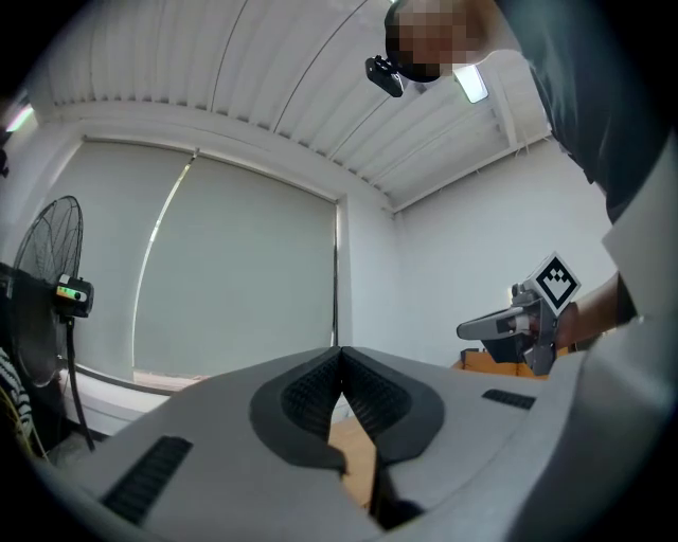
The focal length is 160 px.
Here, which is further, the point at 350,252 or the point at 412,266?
the point at 412,266

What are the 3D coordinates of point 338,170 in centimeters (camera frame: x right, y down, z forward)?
(0.5, -119.7, 169.9)

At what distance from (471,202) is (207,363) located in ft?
9.84

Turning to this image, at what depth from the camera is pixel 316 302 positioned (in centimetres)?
148.7

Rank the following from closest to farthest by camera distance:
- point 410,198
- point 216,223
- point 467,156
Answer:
point 216,223, point 467,156, point 410,198

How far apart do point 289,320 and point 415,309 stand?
5.070 feet

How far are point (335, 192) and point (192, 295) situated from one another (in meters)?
1.71

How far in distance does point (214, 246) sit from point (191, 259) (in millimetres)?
202

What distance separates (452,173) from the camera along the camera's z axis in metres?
1.53

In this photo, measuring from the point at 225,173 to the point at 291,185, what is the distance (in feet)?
2.24

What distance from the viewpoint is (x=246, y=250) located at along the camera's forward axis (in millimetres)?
1186

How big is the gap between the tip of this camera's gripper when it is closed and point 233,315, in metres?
1.23

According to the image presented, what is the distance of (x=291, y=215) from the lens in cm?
150.6

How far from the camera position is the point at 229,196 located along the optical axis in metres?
1.15

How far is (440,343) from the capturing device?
1.61 m

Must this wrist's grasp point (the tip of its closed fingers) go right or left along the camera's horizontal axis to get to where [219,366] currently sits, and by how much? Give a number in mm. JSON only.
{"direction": "left", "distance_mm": 846}

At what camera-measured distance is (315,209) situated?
5.578 feet

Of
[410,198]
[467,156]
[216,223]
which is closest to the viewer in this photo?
[216,223]

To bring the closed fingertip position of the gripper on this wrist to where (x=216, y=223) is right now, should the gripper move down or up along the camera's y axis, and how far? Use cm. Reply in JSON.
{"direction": "up", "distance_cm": 43.9}

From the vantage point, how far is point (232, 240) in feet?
3.70

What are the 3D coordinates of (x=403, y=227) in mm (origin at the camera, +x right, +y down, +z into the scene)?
(960, -671, 2220)

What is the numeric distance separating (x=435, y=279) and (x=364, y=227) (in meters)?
1.08

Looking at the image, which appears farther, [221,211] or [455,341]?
[455,341]

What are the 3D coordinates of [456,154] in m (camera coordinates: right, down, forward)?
(1.379, -1.388, 1.361)

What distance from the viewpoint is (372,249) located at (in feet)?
5.93

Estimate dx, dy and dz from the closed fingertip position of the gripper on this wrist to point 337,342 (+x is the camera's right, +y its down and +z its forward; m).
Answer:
(-0.014, 0.643, 1.397)

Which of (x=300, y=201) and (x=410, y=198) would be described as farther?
(x=410, y=198)
